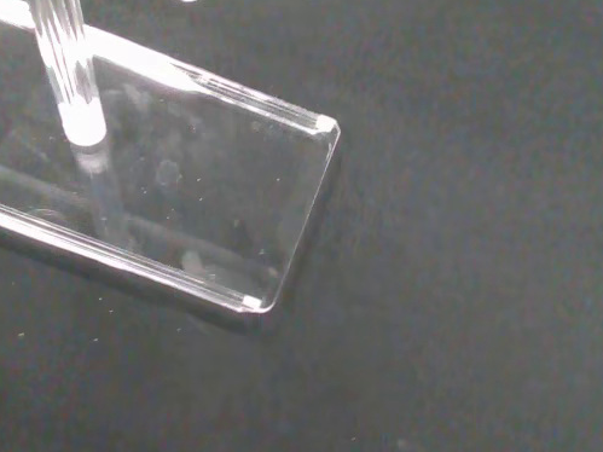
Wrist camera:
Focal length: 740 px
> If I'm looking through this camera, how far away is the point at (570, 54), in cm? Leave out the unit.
37
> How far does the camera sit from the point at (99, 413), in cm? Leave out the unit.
27
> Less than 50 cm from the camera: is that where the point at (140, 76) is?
yes
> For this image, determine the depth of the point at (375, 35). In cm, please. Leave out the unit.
36
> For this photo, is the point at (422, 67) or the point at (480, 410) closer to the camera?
point at (480, 410)
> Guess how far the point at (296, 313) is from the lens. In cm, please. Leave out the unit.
30
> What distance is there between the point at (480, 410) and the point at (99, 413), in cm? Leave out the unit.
15
